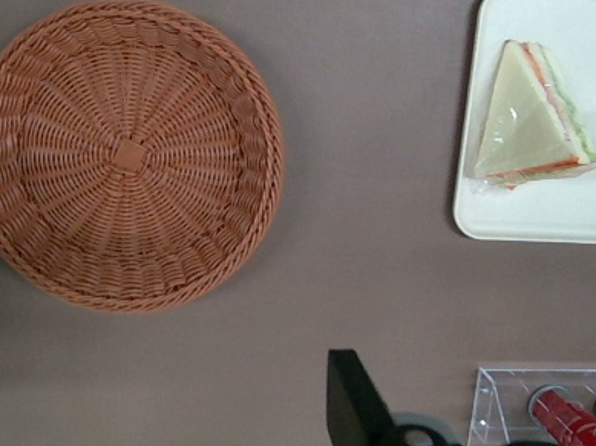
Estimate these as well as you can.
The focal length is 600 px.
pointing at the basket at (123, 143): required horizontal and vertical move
Left 0.099 metres; up 0.000 metres
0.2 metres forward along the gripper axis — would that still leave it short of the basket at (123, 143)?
Yes
